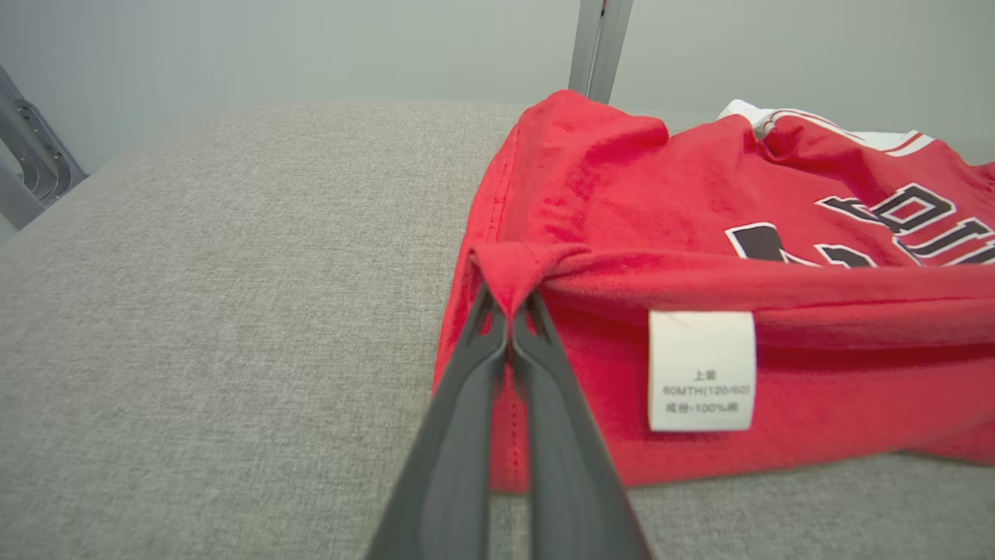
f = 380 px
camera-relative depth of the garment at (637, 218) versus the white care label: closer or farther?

Farther.

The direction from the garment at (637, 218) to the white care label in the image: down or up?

Down.

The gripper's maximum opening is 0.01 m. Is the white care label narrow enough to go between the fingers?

No.

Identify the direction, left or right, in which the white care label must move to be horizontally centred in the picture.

Left.

